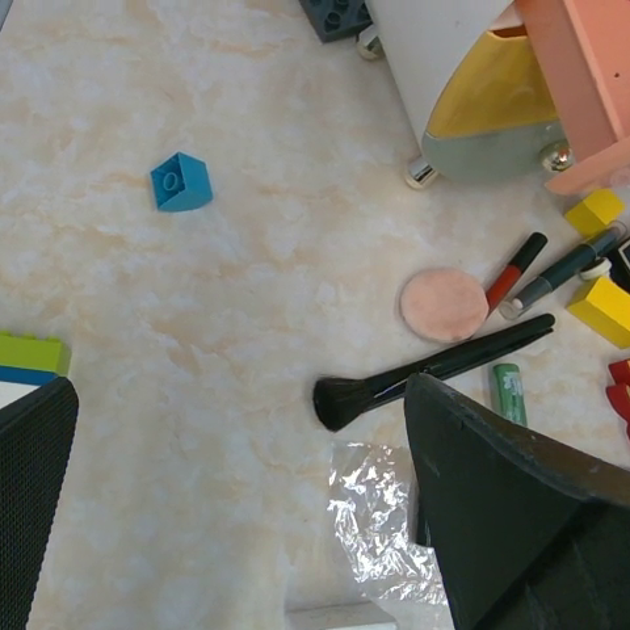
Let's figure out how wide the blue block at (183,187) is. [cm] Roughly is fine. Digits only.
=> 4
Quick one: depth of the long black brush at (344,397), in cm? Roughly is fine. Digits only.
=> 38
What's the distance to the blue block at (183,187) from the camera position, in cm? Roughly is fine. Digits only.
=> 41
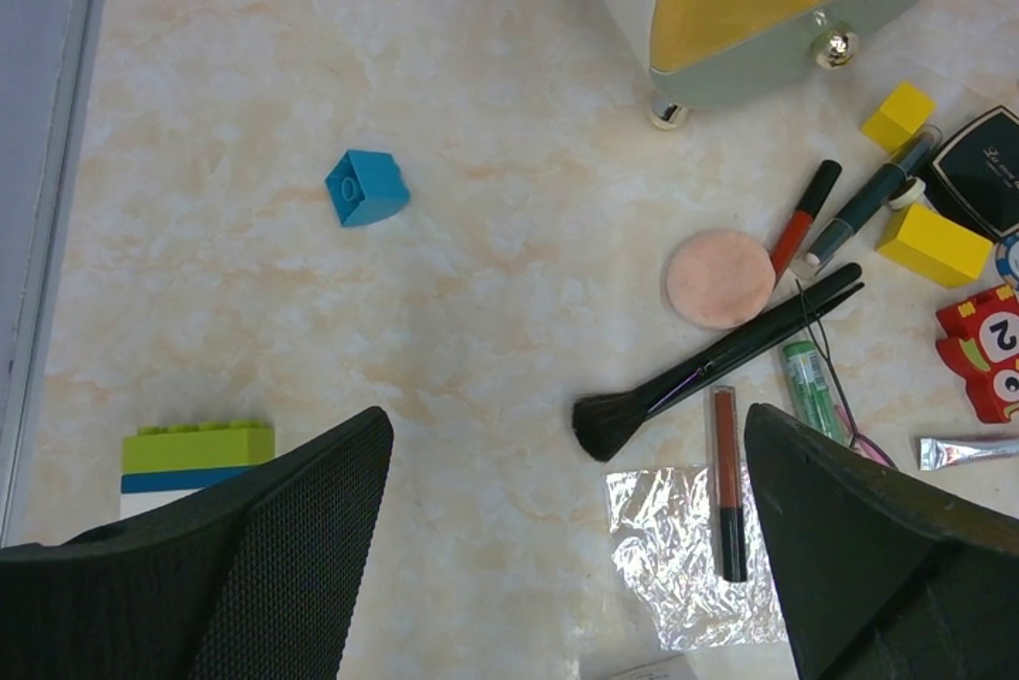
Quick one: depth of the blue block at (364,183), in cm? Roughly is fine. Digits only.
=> 33
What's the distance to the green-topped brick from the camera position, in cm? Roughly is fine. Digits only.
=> 31
